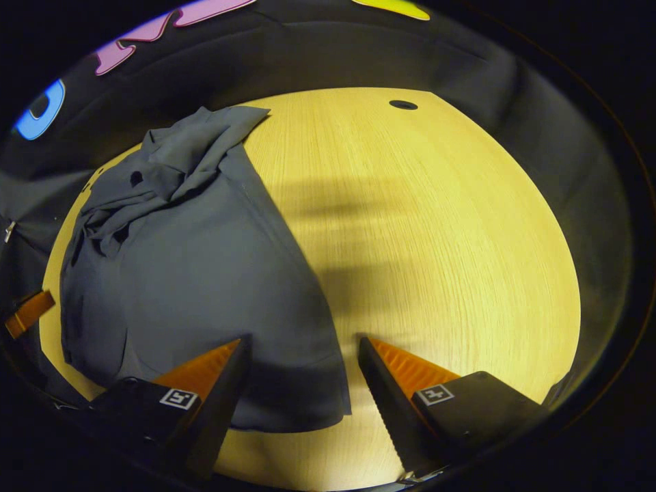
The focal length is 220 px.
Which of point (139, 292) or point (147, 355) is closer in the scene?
point (147, 355)

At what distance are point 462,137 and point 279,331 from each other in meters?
0.400

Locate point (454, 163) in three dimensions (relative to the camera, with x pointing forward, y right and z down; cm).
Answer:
(23.6, 17.2, -12.2)

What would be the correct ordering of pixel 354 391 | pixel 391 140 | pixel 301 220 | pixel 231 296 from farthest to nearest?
pixel 391 140 > pixel 301 220 > pixel 231 296 > pixel 354 391

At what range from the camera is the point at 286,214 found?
8.34 inches

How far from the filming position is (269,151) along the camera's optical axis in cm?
27.1

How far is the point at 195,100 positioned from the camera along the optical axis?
1.127 feet

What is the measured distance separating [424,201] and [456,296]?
0.112 meters

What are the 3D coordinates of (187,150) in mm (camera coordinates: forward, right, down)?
(210, -171, -140)

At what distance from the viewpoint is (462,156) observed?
244 millimetres

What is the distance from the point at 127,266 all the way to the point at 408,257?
1.032 ft

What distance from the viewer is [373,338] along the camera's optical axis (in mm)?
139

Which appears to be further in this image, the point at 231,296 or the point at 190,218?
the point at 190,218

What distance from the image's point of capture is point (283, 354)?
0.142 metres

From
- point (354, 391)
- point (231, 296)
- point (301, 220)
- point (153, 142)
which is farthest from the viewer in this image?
point (153, 142)

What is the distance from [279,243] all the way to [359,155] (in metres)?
0.163

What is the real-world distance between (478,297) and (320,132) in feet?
1.008

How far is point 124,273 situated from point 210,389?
0.744 feet

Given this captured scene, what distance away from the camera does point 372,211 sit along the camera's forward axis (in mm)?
206

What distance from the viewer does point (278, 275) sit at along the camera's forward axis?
0.174 meters

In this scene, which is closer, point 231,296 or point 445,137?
point 231,296

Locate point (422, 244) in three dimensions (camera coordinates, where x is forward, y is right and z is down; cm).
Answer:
(18.5, 8.6, -0.1)

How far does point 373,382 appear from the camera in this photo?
102 mm
